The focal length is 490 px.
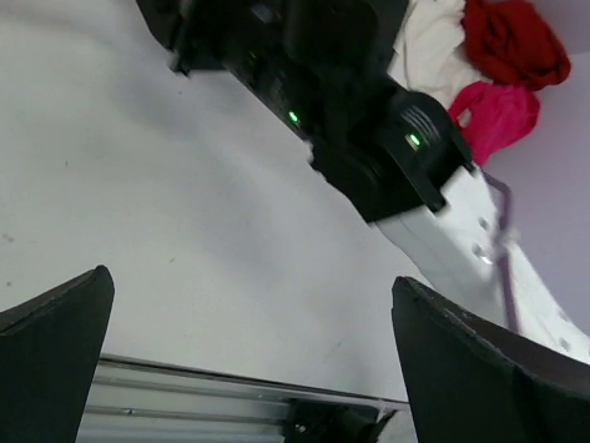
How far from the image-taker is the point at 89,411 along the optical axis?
1.550ft

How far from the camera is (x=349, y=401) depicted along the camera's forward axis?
2.486ft

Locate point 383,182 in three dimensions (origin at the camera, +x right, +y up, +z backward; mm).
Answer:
(56, 24, -313)

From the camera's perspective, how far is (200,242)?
547mm

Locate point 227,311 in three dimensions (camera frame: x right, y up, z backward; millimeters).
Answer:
(-81, -108, -582)

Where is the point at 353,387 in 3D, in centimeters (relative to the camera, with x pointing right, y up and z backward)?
(9.1, -25.8, -76.1)

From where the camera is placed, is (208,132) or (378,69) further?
(208,132)

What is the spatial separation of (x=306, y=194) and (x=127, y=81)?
274mm

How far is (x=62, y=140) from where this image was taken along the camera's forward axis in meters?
0.436

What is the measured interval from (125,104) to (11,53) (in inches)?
4.21

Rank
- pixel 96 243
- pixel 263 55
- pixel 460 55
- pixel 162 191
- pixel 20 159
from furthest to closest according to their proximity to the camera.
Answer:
pixel 460 55 > pixel 162 191 > pixel 96 243 > pixel 20 159 > pixel 263 55

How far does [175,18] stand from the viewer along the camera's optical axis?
0.356m

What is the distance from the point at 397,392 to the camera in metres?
0.847

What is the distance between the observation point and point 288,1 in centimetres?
28.1

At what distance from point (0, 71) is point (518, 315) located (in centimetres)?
44.1

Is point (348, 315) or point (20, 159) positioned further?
point (348, 315)

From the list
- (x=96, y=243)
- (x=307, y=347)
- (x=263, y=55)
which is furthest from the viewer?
(x=307, y=347)

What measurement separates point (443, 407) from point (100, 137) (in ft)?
1.418

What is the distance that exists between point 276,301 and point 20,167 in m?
0.344

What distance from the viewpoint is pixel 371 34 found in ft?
0.889

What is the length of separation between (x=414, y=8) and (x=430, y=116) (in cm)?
54.3

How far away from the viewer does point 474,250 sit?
1.044 feet

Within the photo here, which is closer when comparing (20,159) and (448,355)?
(448,355)
